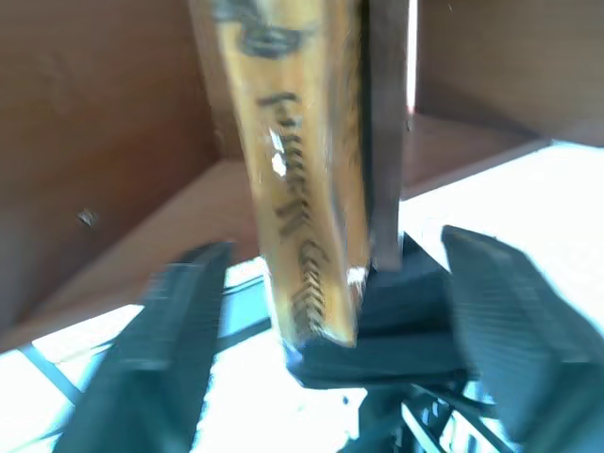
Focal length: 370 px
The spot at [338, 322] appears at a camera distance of 107 mm.
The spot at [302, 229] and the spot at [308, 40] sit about 40 mm from each other.
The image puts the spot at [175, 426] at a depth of 67 mm.
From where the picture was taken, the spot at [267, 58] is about 66 mm away.
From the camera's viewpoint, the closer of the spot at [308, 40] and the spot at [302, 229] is the spot at [308, 40].
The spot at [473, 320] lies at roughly 84 mm from the camera.
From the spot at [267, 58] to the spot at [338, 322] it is 73 mm.
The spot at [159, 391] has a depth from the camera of 62 mm.
